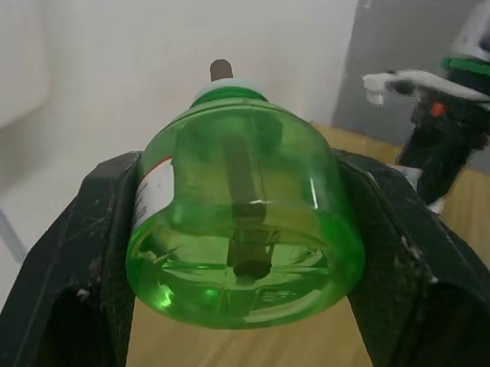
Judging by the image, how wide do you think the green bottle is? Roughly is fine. 0.05 m
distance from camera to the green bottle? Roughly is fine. 0.07 m
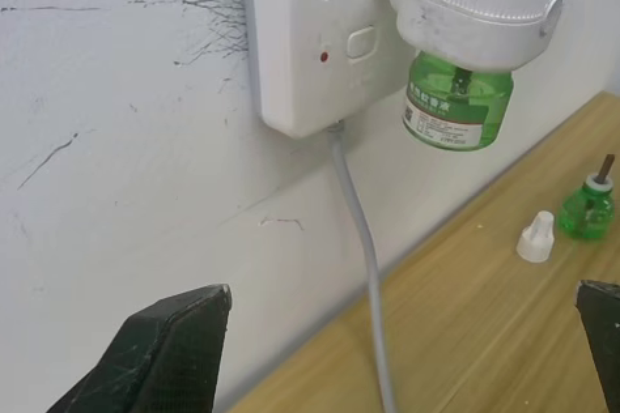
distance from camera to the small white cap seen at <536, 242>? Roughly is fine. 0.41 m
